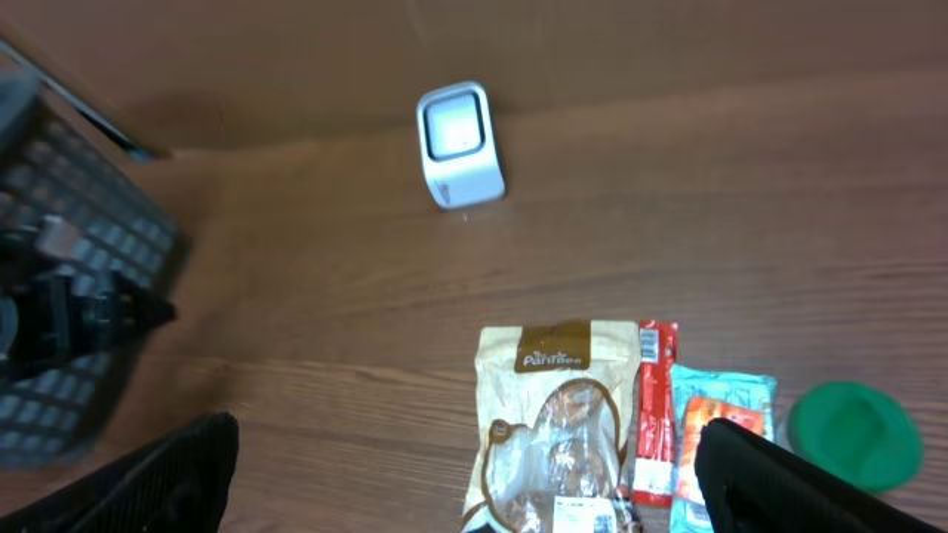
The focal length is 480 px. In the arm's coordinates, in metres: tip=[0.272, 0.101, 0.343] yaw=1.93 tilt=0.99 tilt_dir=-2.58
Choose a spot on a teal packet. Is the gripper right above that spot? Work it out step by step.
Teal packet: at (742, 390)
Going straight down, the gripper lands at: (599, 521)
Error right in the picture ≈ 0.121 m
Error up in the picture ≈ 0.087 m
Picture right, in the arm's axes = (cos(yaw), sin(yaw)) = (cos(1.93), sin(1.93)) = (-0.352, 0.936)
Picture up, in the arm's axes = (-sin(yaw), cos(yaw)) = (-0.936, -0.352)
Move = error right × picture right + error up × picture up = 0.121 × (-0.352, 0.936) + 0.087 × (-0.936, -0.352) = (-0.124, 0.083) m
Goal = tip + move = (0.272, 0.101) + (-0.124, 0.083) = (0.148, 0.184) m
Distance to move = √((-0.124)² + 0.083²) = 0.149 m
Lined up (within 0.02 m)? 0.149 ≥ 0.02, so no
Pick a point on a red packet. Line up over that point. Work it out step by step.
Red packet: at (653, 467)
Going straight down, the gripper lands at: (599, 521)
Error right in the picture ≈ 0.049 m
Error up in the picture ≈ 0.038 m
Picture right, in the arm's axes = (cos(yaw), sin(yaw)) = (cos(1.93), sin(1.93)) = (-0.352, 0.936)
Picture up, in the arm's axes = (-sin(yaw), cos(yaw)) = (-0.936, -0.352)
Move = error right × picture right + error up × picture up = 0.049 × (-0.352, 0.936) + 0.038 × (-0.936, -0.352) = (-0.053, 0.032) m
Goal = tip + move = (0.272, 0.101) + (-0.053, 0.032) = (0.219, 0.133) m
Distance to move = √((-0.053)² + 0.032²) = 0.062 m
Lined up already (within 0.02 m)? 0.062 ≥ 0.02, so no
